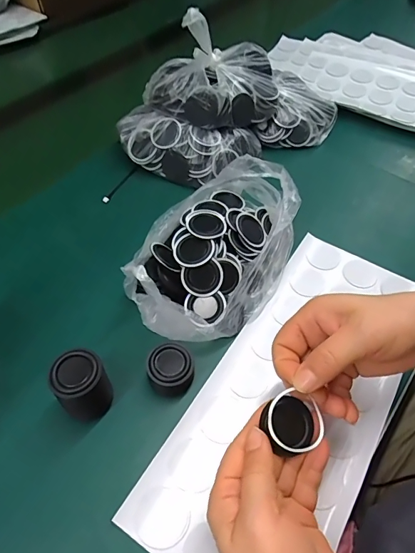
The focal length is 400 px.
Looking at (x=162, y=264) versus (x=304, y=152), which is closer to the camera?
(x=162, y=264)

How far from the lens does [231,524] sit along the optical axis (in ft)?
0.749

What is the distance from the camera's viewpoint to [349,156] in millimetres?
540

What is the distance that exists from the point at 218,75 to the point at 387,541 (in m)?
0.508

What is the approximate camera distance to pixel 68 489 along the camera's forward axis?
0.991ft

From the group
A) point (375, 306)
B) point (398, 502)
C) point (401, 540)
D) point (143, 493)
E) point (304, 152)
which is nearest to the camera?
point (375, 306)

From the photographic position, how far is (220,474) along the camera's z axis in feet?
0.834

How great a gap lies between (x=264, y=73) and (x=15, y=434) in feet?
1.591

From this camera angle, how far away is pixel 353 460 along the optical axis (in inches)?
12.24

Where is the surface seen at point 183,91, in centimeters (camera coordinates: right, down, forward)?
(-2.8, -21.8, 46.8)

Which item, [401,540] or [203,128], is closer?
[401,540]

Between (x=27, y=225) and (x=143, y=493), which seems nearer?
(x=143, y=493)

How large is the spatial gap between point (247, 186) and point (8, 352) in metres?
0.291

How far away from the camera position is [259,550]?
206mm

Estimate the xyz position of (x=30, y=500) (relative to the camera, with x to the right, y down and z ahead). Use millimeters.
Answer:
(-131, 165, 293)

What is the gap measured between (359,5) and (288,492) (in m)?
1.005

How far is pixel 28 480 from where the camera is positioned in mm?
302

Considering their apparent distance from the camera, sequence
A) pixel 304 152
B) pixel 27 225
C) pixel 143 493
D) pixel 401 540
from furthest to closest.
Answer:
pixel 304 152
pixel 27 225
pixel 401 540
pixel 143 493

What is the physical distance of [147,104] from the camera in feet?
1.612

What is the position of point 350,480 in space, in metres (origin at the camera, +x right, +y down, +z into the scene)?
(0.109, 0.155, 0.302)

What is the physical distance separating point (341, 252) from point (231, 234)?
0.410 ft

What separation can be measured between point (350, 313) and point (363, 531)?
24.3cm

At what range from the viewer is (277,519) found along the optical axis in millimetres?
216
